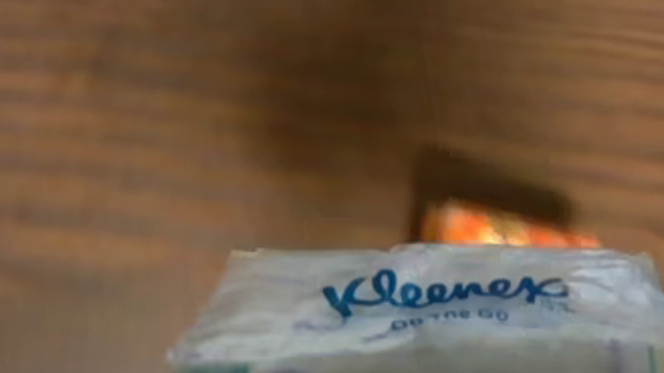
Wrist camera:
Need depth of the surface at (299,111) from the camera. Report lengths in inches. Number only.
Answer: 8.9
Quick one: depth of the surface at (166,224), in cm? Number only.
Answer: 22.0
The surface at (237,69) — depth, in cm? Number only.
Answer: 22.6
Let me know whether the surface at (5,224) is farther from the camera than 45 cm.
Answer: No
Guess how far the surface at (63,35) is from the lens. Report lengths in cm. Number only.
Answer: 22.5
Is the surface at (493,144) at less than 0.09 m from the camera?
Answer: No
